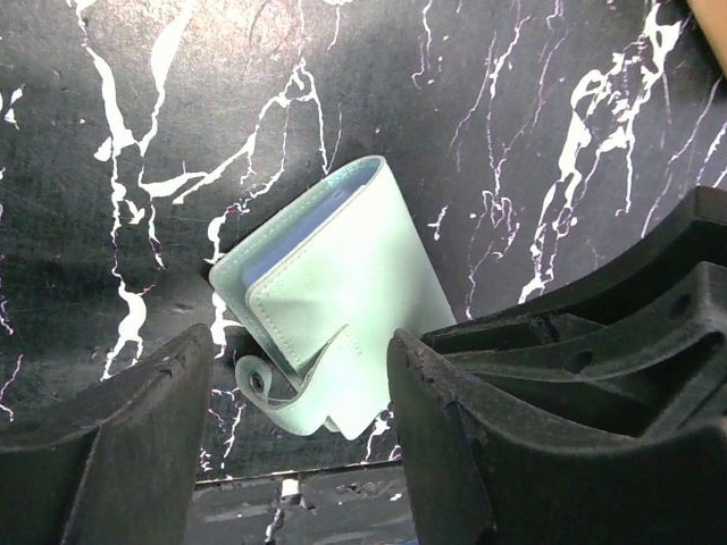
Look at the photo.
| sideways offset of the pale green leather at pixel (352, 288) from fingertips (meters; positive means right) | 0.020 |
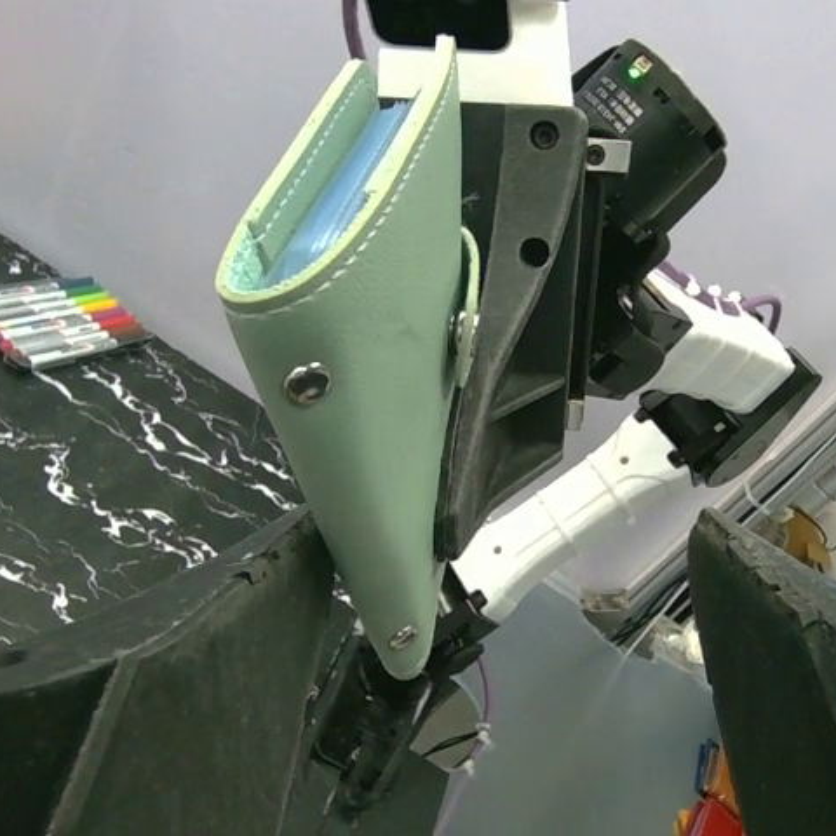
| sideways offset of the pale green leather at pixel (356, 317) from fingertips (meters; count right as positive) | -0.019 |
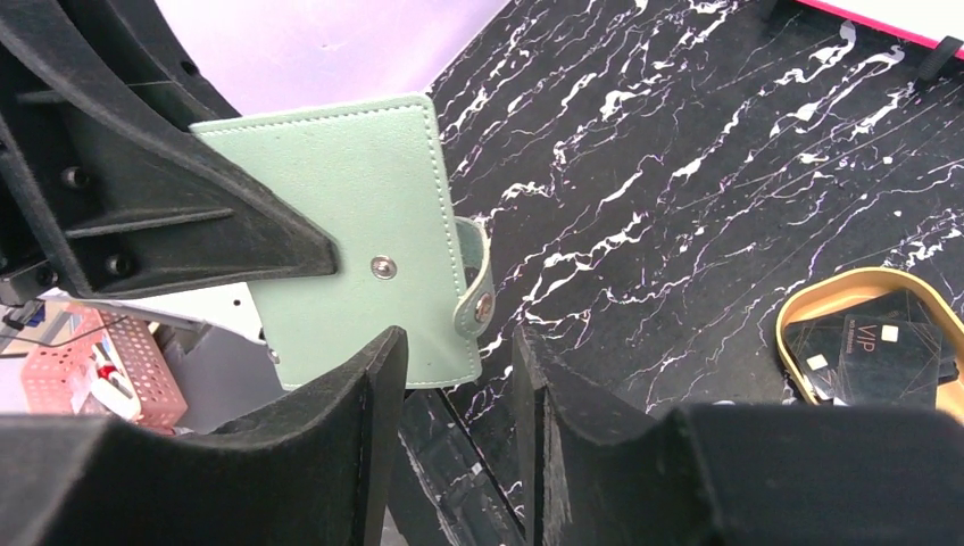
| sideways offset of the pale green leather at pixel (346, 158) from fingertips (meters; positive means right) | -0.032 |
